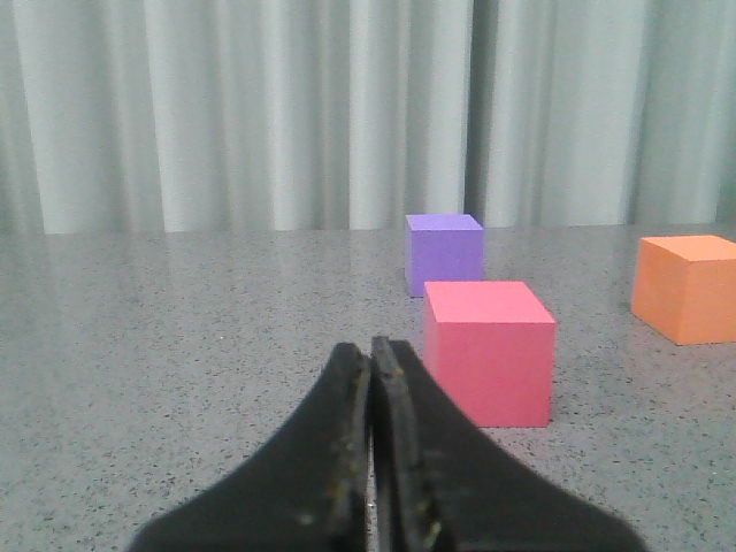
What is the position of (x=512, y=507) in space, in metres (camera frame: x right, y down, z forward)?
(0.016, 0.028, 0.062)

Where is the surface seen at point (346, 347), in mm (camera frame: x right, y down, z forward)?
(-5, 20, 115)

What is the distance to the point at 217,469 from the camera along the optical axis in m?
0.270

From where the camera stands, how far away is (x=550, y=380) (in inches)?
11.63

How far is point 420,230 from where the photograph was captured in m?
0.471

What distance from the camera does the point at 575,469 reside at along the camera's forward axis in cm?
27.0

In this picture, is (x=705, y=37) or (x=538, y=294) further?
(x=705, y=37)

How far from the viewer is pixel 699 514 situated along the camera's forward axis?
24.1 centimetres

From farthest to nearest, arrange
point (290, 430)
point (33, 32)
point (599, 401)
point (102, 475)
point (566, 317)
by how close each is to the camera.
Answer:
point (33, 32) → point (566, 317) → point (599, 401) → point (102, 475) → point (290, 430)

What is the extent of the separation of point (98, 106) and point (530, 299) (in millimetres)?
592

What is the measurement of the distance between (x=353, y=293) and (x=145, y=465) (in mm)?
249

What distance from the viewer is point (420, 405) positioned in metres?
0.089

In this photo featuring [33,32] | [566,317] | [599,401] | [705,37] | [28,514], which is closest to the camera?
[28,514]

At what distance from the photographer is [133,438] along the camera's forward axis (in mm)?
295

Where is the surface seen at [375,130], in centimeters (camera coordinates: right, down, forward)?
(0.8, -14.7, 69.1)

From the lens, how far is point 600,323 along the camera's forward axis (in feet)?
1.424

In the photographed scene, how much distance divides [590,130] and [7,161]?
0.720 metres

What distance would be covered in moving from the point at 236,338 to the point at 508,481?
0.361 m

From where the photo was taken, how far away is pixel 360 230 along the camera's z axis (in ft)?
2.350

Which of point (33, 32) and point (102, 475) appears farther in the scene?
point (33, 32)

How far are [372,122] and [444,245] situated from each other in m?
0.264

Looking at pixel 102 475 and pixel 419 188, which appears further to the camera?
pixel 419 188

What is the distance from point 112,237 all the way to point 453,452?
695mm
